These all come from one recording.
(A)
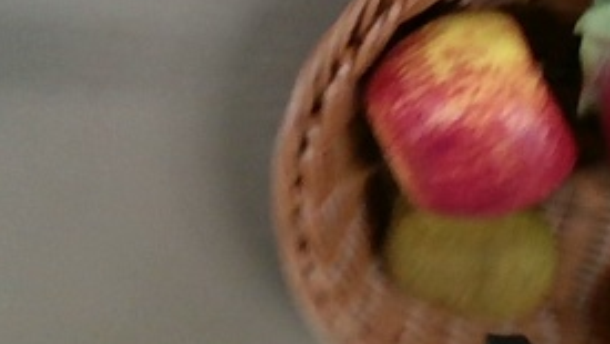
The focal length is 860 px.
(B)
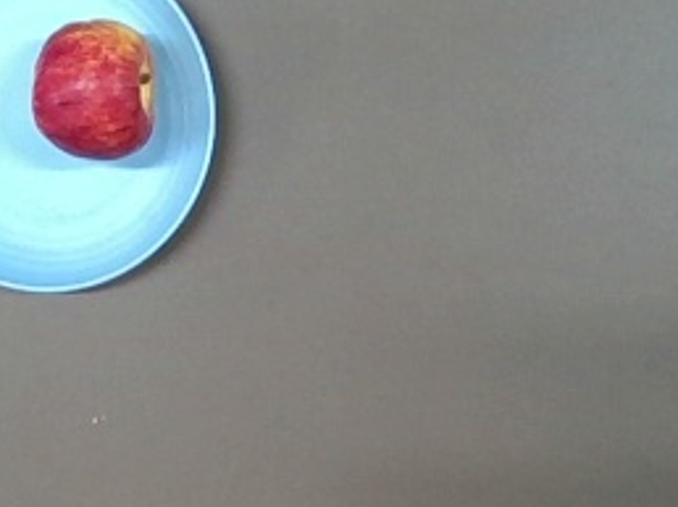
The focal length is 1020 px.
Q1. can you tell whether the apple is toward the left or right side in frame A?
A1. right

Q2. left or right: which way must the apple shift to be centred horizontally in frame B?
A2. right

